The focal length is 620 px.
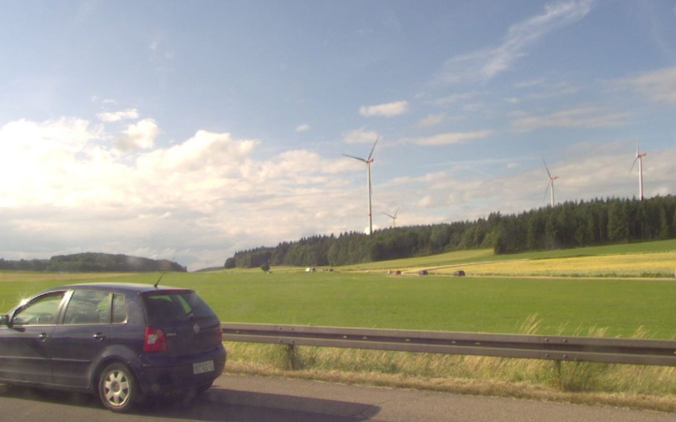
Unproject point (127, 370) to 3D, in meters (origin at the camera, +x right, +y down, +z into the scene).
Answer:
(-2.35, 1.71, 6.65)

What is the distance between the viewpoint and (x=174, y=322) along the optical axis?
688 cm

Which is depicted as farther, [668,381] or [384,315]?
[384,315]

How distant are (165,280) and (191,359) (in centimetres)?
114

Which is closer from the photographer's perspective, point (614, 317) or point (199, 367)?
point (199, 367)

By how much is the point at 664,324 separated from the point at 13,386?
3448 cm

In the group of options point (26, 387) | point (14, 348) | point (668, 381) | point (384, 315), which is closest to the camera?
point (14, 348)

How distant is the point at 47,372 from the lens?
7.08m

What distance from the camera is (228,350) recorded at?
25.6 feet

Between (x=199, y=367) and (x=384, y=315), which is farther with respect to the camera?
(x=384, y=315)

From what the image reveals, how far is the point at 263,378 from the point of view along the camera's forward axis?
362 inches

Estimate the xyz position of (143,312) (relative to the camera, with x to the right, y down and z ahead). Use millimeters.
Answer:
(-2190, 1097, 6776)

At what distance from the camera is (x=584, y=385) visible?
8190 millimetres

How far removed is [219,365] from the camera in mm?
7423

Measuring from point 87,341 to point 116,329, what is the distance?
0.42 metres

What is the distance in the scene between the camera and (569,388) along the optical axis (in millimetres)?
8104

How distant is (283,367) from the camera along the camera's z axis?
32.4 feet

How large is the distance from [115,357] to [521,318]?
1459 inches

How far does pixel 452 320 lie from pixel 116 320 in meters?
33.7

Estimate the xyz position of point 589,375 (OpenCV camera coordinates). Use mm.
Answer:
(3233, 2062, 8268)

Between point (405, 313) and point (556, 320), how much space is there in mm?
11178

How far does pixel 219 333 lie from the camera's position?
295 inches

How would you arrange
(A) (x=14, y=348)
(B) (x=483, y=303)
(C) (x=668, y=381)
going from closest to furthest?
1. (A) (x=14, y=348)
2. (C) (x=668, y=381)
3. (B) (x=483, y=303)
